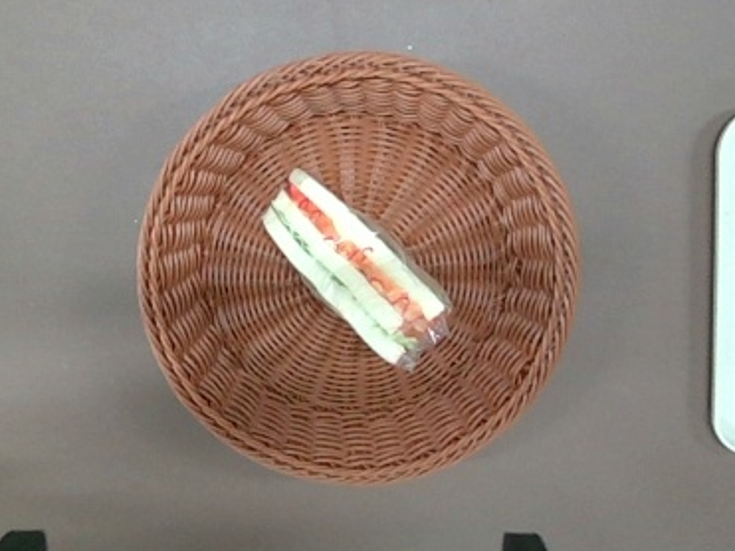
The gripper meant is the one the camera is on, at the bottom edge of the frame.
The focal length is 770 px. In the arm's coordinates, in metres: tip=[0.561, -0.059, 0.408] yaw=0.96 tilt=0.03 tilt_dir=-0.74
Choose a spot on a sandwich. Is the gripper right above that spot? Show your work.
Sandwich: pixel (357, 264)
Where the gripper would land: (317, 280)
Gap right in the image ≈ 0.025 m
Gap up in the image ≈ 0.011 m
Image right, in the arm's axes = (cos(yaw), sin(yaw)) = (cos(0.96), sin(0.96)) = (0.574, 0.819)
Image up, in the arm's axes = (-sin(yaw), cos(yaw)) = (-0.819, 0.574)
Move = gap right * image right + gap up * image up = 0.025 * (0.574, 0.819) + 0.011 * (-0.819, 0.574) = (0.005, 0.027) m
Goal = tip + move = (0.561, -0.059) + (0.005, 0.027) = (0.566, -0.032) m
Length of the move = sqrt(0.005^2 + 0.027^2) = 0.027 m
Lined up (within 0.02 m)? 0.027 >= 0.02, so no
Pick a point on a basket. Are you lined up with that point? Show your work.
Basket: pixel (218, 369)
Where the gripper would land: (317, 280)
Gap right in the image ≈ -0.073 m
Gap up in the image ≈ -0.075 m
Image right, in the arm's axes = (cos(yaw), sin(yaw)) = (cos(0.96), sin(0.96)) = (0.574, 0.819)
Image up, in the arm's axes = (-sin(yaw), cos(yaw)) = (-0.819, 0.574)
Move = gap right * image right + gap up * image up = -0.073 * (0.574, 0.819) + (-0.075) * (-0.819, 0.574) = (0.020, -0.103) m
Goal = tip + move = (0.561, -0.059) + (0.020, -0.103) = (0.581, -0.162) m
Length of the move = sqrt(0.020^2 + (-0.103)^2) = 0.105 m
Lined up (within 0.02 m)? 0.105 >= 0.02, so no
